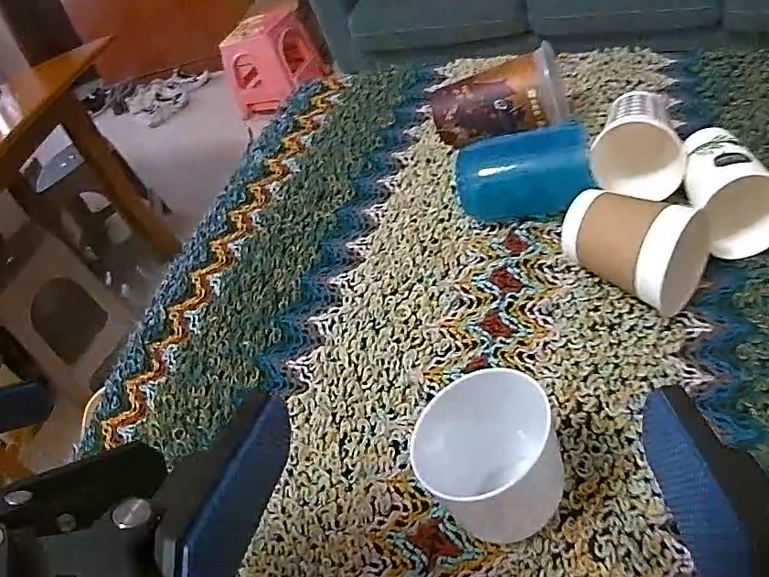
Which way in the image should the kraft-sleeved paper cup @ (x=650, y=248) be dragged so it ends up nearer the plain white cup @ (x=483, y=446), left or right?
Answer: left
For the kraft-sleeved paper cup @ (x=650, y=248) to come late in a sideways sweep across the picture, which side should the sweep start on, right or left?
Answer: left
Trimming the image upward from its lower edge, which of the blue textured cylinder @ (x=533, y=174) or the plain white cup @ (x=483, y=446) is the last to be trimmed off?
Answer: the blue textured cylinder
